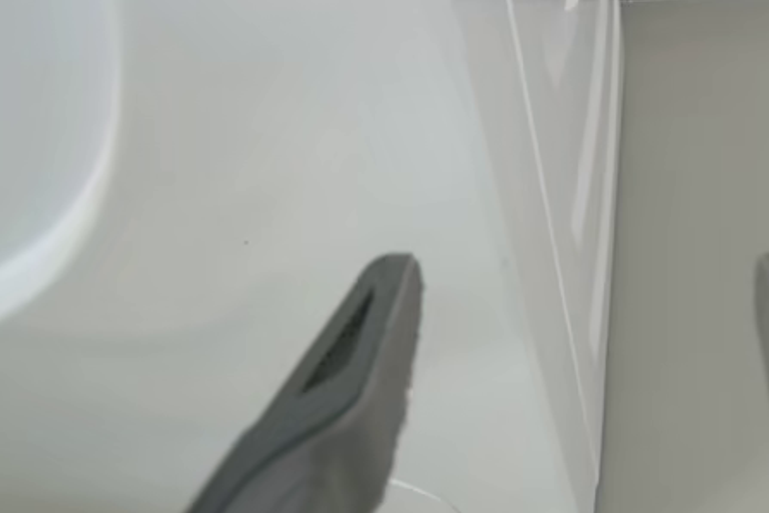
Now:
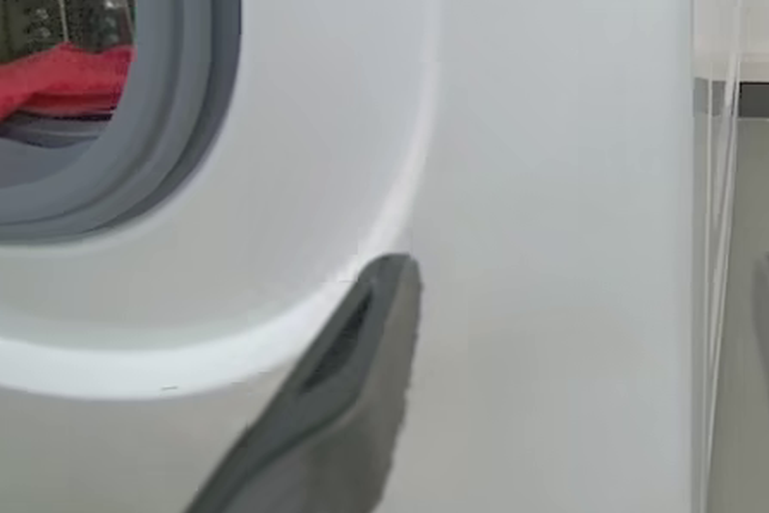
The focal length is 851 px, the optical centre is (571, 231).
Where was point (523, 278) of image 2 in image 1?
[289, 150]
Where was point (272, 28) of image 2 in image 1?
out of view
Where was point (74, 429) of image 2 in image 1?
out of view
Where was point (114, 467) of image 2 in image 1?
out of view
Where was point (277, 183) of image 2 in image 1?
out of view
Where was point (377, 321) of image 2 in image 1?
on the gripper
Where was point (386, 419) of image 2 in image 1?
on the gripper
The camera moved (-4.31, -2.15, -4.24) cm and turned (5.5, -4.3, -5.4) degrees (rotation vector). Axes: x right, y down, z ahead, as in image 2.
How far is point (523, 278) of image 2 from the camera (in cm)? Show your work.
Match in image 1: (289, 150)
Lens distortion: small
Without the rotation = (289, 150) rotated by (-5.5, 4.3, 5.4) degrees = (364, 210)
Parallax in x = 364 - 523 = -159 px
Pixels from centre = 364 - 571 = -207 px
Depth = (focal length * move right - pixels from centre * move ahead) / parallax = (851 * (-4.31) - (-207) * (-4.24)) / (-159) = (-3667.81 - 877.68) / (-159) = -4545.49 / (-159) = 28.6 cm
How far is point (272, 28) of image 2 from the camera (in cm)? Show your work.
Match in image 1: out of view, so can't triangulate
Estimated depth ≈ 26.1 cm
